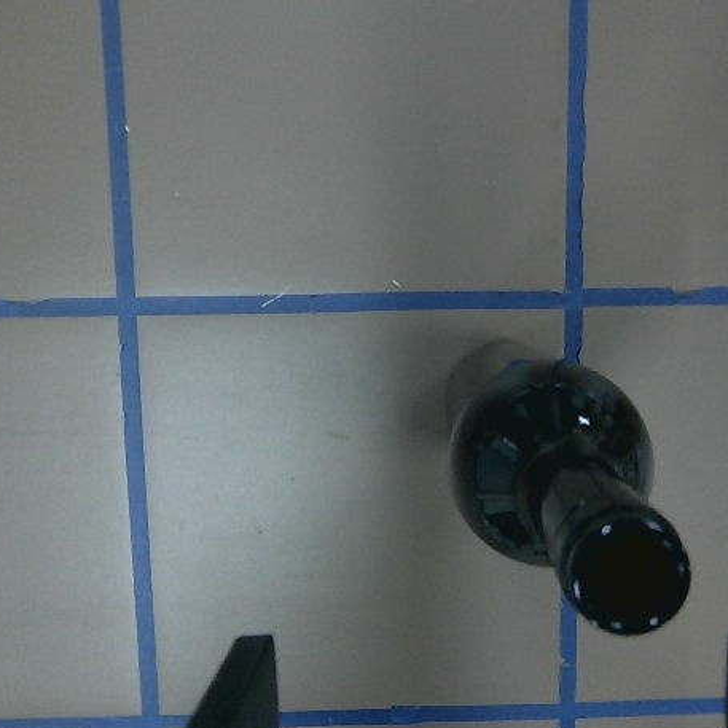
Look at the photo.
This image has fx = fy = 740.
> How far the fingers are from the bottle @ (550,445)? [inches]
Something like 3.3 inches.
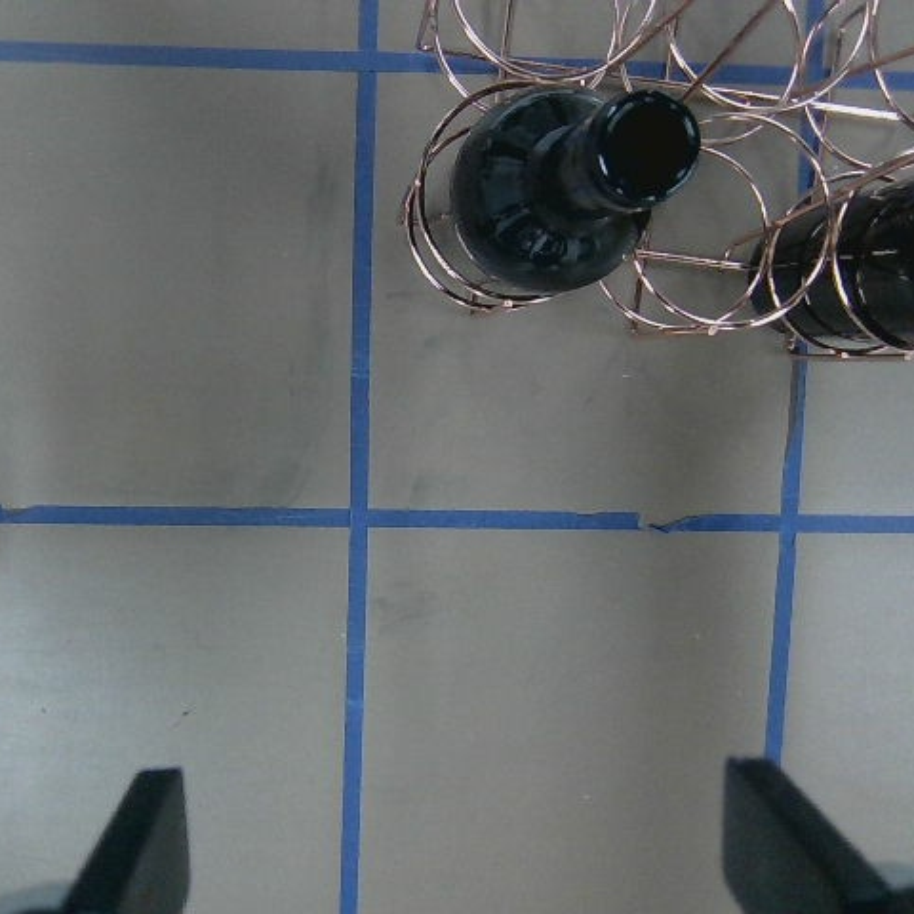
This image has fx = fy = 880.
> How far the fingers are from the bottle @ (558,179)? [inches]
Something like 6.8 inches.
